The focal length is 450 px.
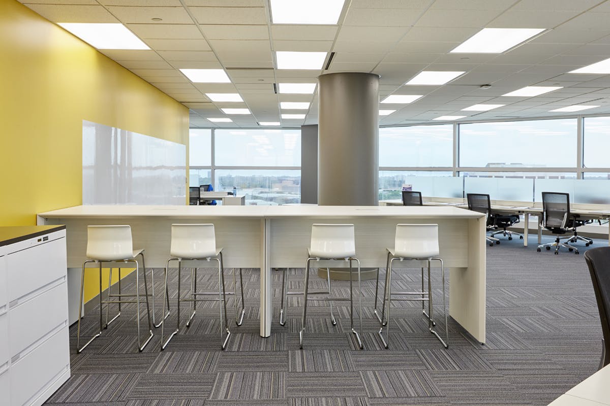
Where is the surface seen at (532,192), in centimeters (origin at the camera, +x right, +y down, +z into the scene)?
(472, -23, 929)

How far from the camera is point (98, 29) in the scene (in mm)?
4055

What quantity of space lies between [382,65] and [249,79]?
1867 millimetres

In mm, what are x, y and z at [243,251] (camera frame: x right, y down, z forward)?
(-541, 425, 3936)

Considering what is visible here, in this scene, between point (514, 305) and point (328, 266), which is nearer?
point (328, 266)

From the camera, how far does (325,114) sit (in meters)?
5.80

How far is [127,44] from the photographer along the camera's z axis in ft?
14.8

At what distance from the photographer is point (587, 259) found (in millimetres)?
1659

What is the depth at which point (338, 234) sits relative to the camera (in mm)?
3482

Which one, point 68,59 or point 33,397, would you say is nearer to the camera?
point 33,397

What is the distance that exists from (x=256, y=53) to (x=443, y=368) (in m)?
3.58

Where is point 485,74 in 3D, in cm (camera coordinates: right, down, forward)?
(233, -167, 581)

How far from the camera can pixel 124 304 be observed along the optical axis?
4.52 m

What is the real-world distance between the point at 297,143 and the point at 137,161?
7.60m

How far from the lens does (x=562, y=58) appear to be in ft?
16.5

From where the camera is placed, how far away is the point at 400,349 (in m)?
3.38

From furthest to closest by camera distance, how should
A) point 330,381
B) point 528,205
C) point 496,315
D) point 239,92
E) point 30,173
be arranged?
point 528,205 > point 239,92 > point 496,315 > point 30,173 > point 330,381

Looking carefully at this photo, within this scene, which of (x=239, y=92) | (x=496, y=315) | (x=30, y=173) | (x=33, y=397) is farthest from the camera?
(x=239, y=92)

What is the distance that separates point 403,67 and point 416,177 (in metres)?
6.08

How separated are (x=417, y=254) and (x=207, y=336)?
181 centimetres

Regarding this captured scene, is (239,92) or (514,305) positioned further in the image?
(239,92)

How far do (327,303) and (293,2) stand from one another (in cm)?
285

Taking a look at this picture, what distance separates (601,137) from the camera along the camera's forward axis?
30.3 feet
